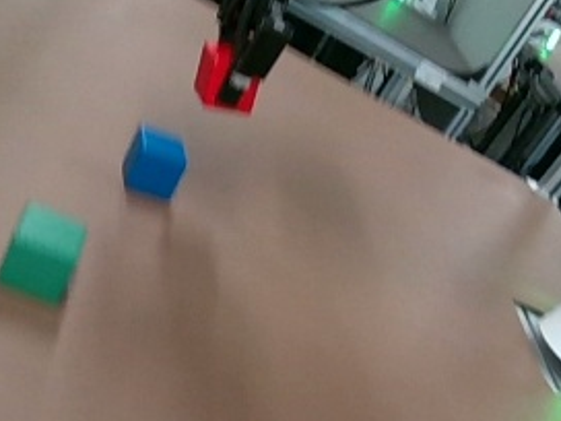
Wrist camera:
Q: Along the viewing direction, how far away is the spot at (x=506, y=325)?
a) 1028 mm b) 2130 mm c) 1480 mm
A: a
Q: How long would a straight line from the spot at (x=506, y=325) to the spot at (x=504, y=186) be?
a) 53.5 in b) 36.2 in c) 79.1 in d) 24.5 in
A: d
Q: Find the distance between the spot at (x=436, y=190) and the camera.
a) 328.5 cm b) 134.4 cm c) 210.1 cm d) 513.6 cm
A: b
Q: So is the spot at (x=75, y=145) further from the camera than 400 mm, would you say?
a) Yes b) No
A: a
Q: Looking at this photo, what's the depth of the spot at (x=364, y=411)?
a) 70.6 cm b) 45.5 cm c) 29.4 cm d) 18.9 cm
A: a
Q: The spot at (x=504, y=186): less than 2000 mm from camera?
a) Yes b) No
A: a
